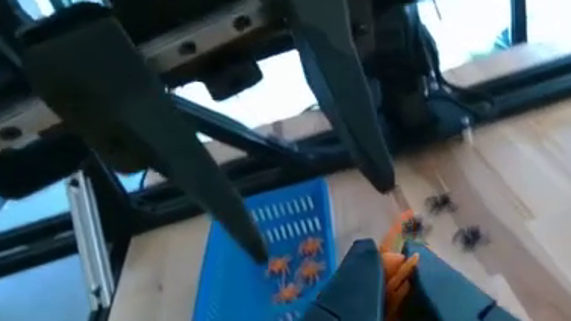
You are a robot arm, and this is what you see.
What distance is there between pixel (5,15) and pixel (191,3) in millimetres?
380
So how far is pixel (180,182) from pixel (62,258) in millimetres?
549
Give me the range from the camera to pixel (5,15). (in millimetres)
471
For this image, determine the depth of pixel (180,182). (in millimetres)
133
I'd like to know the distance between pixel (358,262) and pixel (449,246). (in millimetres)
365
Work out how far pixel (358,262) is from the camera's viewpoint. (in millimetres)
92
